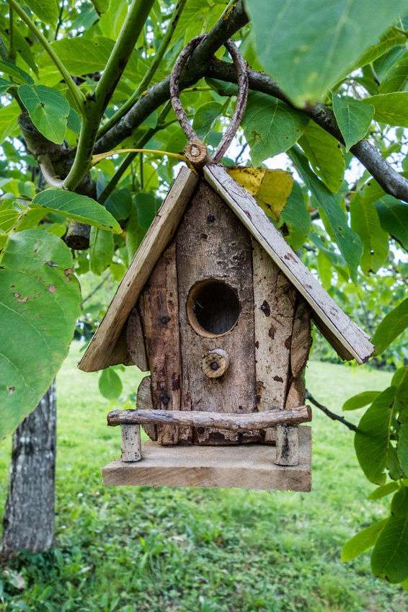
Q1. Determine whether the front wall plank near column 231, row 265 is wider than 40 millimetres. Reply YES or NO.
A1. YES

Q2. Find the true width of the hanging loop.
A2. 56 millimetres

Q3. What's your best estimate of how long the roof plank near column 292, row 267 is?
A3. 187 millimetres

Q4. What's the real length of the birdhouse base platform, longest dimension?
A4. 157 millimetres

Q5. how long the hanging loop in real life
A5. 96 millimetres

